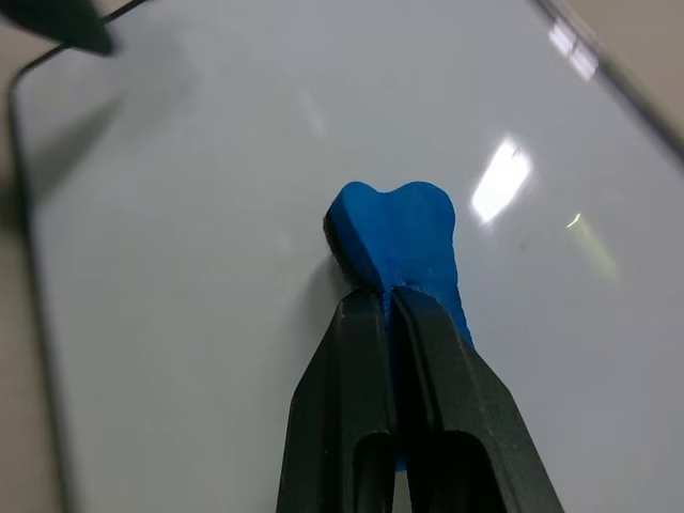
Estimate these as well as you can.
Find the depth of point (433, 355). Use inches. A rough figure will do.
3
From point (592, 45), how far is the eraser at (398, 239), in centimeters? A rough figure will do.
11
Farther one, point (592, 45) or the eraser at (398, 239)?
point (592, 45)
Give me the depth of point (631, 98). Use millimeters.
136
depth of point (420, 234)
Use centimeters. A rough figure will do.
11
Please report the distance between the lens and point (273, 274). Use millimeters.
124
